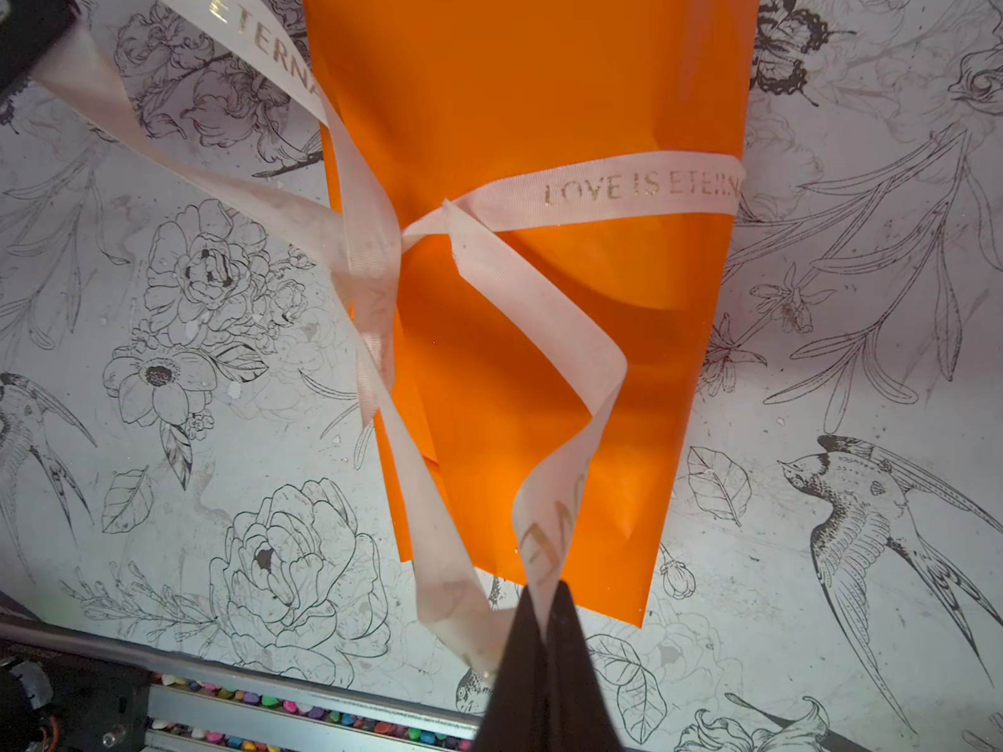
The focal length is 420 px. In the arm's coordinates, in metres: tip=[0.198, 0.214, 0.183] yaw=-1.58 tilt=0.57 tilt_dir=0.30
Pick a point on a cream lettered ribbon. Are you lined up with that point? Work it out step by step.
Cream lettered ribbon: pixel (647, 183)
Where the gripper would land: (591, 471)
Error right in the image ≈ 0.032 m
Error up in the image ≈ 0.130 m
Image right, in the arm's axes = (cos(yaw), sin(yaw)) = (cos(-1.58), sin(-1.58)) = (-0.009, -1.000)
Image up, in the arm's axes = (-sin(yaw), cos(yaw)) = (1.000, -0.009)
Move = error right × image right + error up × image up = 0.032 × (-0.009, -1.000) + 0.130 × (1.000, -0.009) = (0.130, -0.033) m
Target = tip + move = (0.198, 0.214) + (0.130, -0.033) = (0.328, 0.181) m
Distance to move = √(0.130² + (-0.033)²) = 0.134 m
Lined up (within 0.02 m)? 0.134 ≥ 0.02, so no
